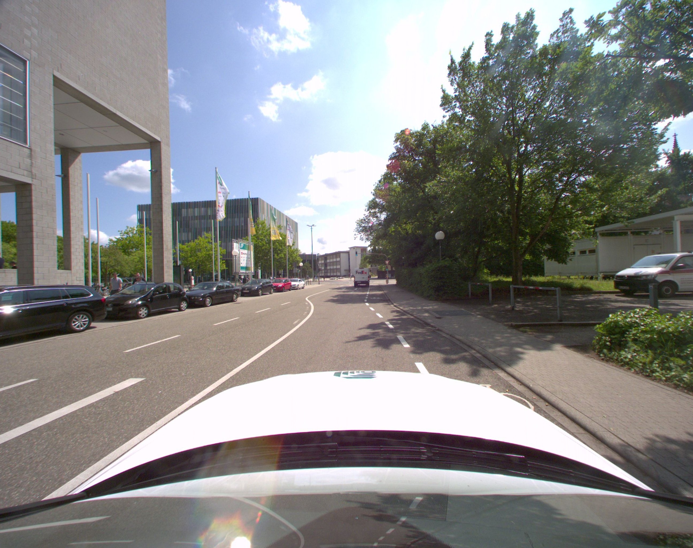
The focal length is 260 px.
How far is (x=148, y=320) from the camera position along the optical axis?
10.4 meters

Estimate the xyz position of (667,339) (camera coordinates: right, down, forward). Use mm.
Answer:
(4646, 971, 3807)

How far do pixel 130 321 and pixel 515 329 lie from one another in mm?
12909

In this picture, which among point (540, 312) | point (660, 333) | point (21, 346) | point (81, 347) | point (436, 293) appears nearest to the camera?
point (660, 333)

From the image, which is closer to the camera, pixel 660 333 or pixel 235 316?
pixel 660 333

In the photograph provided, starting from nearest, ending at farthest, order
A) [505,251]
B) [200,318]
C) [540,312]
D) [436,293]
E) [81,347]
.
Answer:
[81,347] < [540,312] < [200,318] < [436,293] < [505,251]

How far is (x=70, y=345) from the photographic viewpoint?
6.34m

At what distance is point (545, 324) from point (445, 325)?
241cm

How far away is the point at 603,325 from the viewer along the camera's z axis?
4592 mm

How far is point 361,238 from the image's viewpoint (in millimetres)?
37005

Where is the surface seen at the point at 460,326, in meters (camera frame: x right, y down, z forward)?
(2.98, 1.46, 7.07)

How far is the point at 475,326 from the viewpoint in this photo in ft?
22.9

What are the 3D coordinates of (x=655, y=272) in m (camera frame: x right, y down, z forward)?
(13.33, 0.00, 11.37)

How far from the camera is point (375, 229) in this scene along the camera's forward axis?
124ft

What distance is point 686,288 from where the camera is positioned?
1118cm

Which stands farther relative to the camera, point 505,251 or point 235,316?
point 505,251

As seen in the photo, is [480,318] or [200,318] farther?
[200,318]

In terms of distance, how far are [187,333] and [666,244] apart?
1356 inches

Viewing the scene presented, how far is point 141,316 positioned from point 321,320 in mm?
7649

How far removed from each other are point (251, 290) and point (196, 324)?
13303mm

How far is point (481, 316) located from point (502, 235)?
8156mm

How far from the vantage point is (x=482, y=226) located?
49.2ft

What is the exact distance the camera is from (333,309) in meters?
11.9
